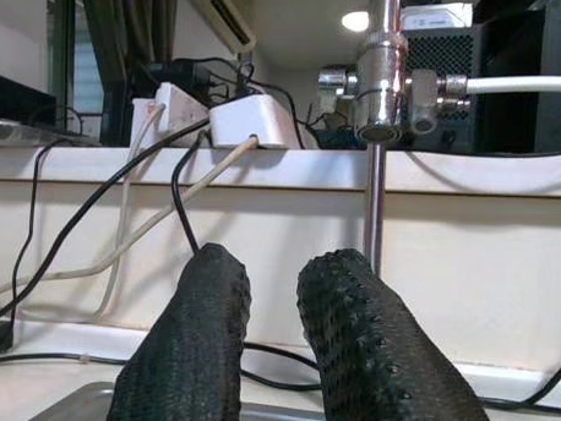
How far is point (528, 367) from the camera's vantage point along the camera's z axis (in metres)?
0.460

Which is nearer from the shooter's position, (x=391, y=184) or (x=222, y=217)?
(x=391, y=184)

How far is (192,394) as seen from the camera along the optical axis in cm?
5.9

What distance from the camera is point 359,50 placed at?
27.5 centimetres

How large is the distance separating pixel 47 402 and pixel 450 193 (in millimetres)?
406

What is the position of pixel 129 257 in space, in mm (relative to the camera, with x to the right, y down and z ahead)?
(-167, 52, 532)

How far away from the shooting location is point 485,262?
462mm

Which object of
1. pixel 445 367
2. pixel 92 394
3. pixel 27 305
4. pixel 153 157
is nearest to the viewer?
pixel 445 367

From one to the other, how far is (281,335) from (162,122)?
251 millimetres

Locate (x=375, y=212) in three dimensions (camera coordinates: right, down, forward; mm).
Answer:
(79, 2, 418)

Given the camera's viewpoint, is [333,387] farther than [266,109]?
No

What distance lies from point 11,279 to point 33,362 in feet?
0.358

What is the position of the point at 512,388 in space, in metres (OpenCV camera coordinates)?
(0.210, 0.162, 0.450)

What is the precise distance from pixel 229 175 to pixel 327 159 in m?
0.095

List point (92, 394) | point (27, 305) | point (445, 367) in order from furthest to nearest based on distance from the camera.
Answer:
point (27, 305) → point (92, 394) → point (445, 367)

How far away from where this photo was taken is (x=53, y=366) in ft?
1.632

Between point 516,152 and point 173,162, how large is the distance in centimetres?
34.2

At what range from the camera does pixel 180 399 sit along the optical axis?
0.192ft

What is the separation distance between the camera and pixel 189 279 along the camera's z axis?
88 mm

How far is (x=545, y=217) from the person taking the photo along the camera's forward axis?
1.483 ft

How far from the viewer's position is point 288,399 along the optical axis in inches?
17.83

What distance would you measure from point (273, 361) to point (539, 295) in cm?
25.5

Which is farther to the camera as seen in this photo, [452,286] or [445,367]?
[452,286]
